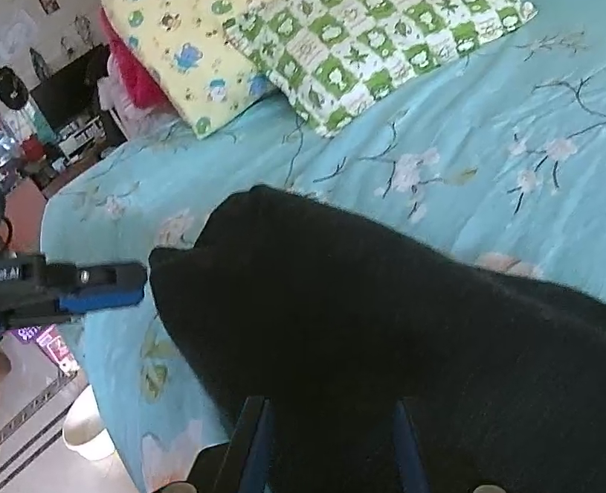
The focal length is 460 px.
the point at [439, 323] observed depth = 17.9 centimetres.
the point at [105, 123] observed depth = 224.4 centimetres.
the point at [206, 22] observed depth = 55.8 centimetres.
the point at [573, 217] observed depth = 23.6 centimetres.
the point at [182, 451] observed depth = 24.0 centimetres.
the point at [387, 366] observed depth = 17.9 centimetres.
